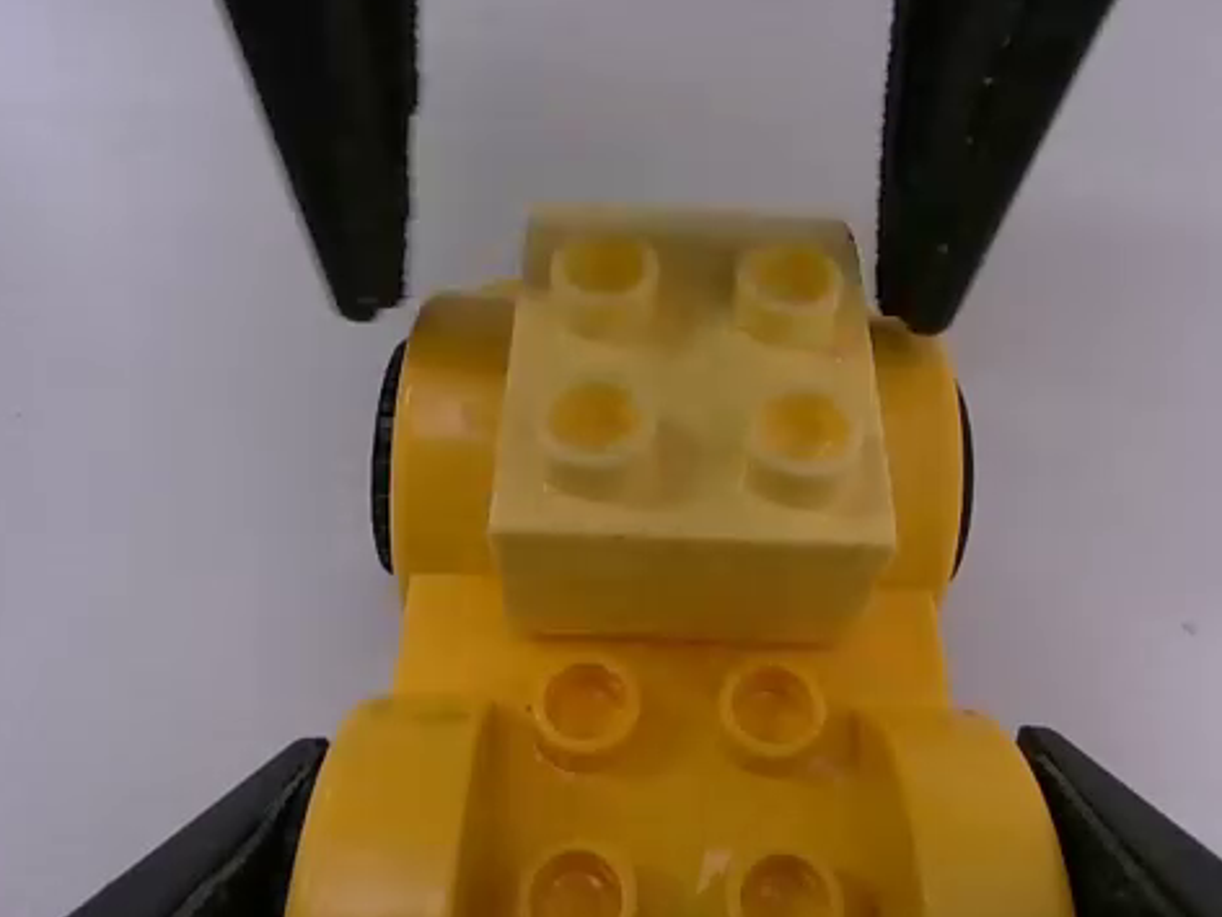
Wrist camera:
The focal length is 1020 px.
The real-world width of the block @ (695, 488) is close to 3.2 cm.
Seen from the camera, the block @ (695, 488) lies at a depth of 8.2 cm.
